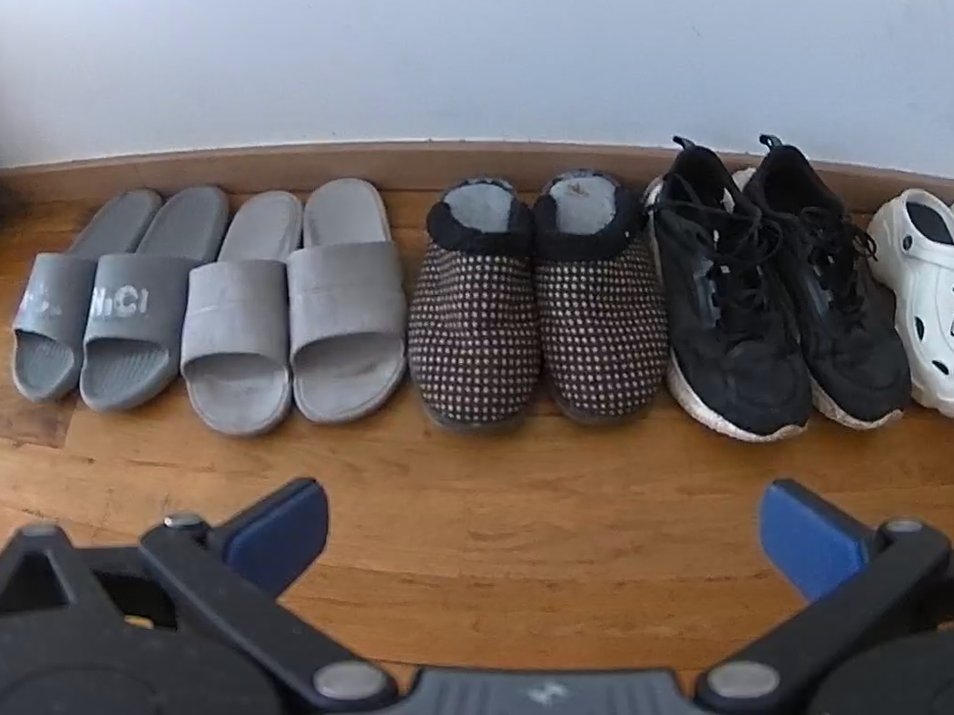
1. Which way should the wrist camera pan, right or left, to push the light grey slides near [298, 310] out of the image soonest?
Right
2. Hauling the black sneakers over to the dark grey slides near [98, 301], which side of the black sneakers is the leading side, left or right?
Left
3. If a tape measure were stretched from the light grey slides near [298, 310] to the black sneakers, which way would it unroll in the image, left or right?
Right
